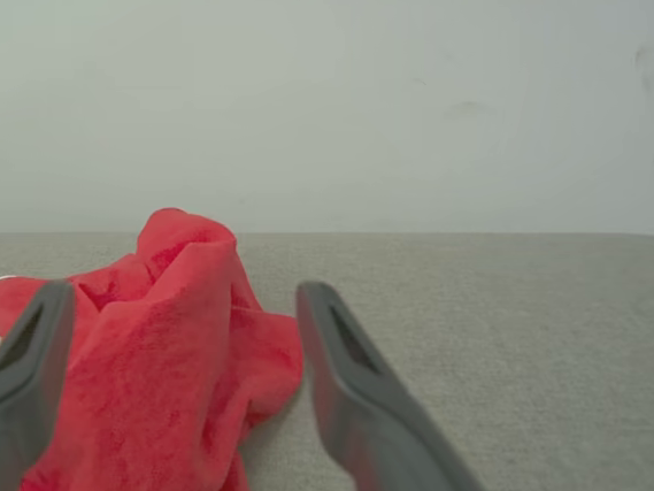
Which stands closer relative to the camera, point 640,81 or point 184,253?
point 184,253

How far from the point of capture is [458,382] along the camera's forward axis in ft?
1.023

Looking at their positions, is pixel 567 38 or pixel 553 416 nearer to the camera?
pixel 553 416

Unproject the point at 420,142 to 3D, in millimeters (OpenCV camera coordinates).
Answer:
(93, -108, 634)

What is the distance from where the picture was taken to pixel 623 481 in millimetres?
267

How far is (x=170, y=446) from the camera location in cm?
18.0

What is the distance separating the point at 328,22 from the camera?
577 millimetres

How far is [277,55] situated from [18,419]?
56.1 cm

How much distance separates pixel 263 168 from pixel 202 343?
444 millimetres

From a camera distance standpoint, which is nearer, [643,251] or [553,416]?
[553,416]

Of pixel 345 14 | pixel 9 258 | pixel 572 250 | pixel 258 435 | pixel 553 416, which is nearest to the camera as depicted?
pixel 258 435

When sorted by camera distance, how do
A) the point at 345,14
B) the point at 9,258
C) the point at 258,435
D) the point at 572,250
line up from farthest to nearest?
1. the point at 345,14
2. the point at 572,250
3. the point at 9,258
4. the point at 258,435

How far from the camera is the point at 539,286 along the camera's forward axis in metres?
0.413

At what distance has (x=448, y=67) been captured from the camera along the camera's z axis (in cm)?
60.4

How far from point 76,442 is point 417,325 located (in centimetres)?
23.3

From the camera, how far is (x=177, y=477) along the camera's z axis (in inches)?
7.00

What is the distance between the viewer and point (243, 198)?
64.8cm

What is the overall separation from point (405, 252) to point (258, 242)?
4.50 inches

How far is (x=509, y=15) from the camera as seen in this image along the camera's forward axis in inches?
23.14

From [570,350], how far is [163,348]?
244 mm

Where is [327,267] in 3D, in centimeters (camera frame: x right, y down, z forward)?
(-0.1, 1.6, 42.0)

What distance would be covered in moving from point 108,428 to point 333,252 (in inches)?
11.73

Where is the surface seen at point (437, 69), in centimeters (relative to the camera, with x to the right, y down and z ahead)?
(10.4, -17.4, 60.4)
